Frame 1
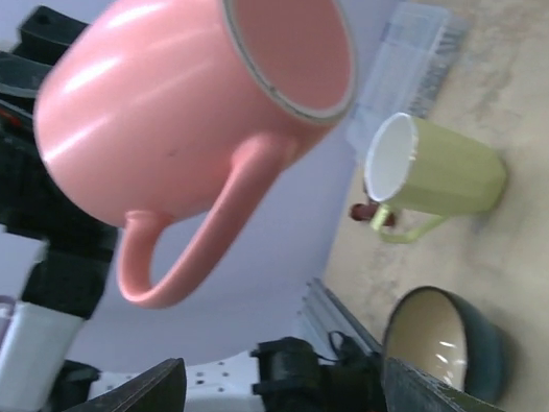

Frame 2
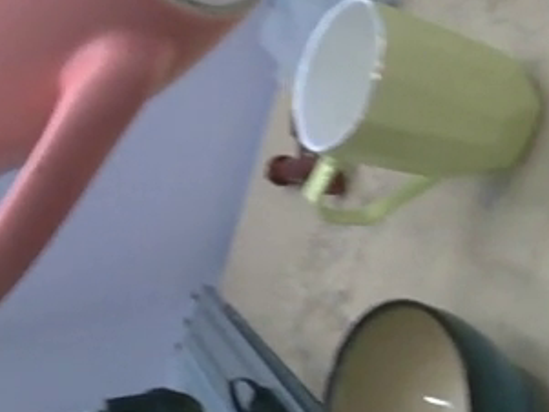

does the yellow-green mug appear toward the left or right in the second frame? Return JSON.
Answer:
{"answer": "right"}
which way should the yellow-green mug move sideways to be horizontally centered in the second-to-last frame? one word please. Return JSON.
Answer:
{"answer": "left"}
